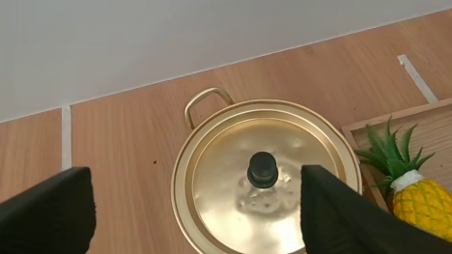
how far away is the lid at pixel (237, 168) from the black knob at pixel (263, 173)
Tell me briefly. Best guess: 36 millimeters.
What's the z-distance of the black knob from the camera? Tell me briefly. It's 317 millimeters away.
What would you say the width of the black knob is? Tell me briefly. The black knob: about 26 millimeters.
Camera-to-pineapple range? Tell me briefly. It's roughly 323 millimeters from the lens.
